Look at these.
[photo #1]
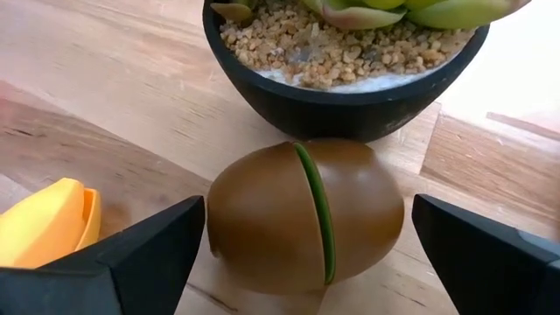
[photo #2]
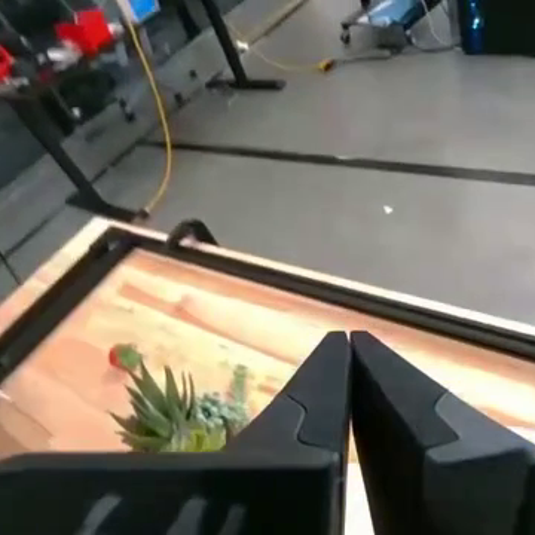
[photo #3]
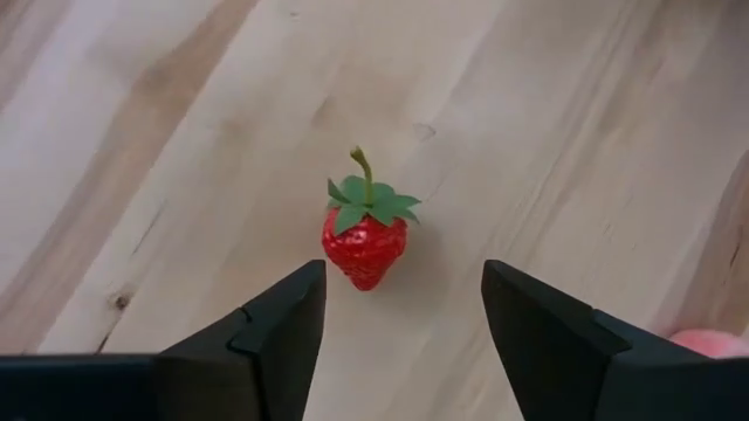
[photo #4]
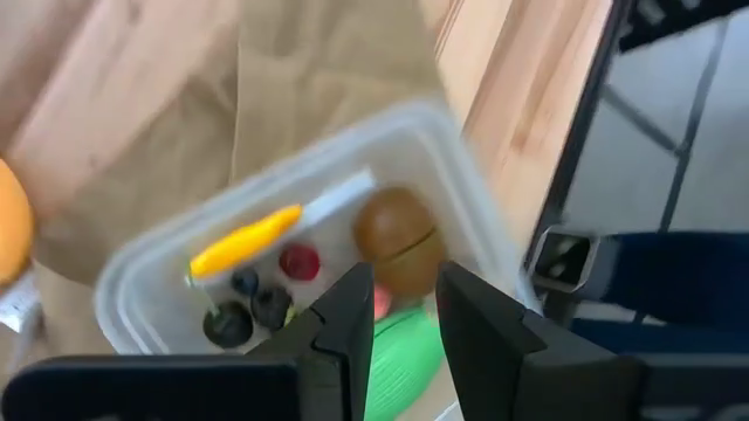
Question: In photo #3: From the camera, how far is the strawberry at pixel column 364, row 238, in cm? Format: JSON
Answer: {"result_cm": 13.2}

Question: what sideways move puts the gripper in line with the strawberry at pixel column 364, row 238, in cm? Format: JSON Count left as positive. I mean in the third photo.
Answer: {"left_cm": 1.5}

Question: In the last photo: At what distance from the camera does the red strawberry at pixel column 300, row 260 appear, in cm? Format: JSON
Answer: {"result_cm": 22.4}

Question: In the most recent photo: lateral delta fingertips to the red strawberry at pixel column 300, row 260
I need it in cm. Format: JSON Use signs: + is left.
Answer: {"left_cm": 5.6}

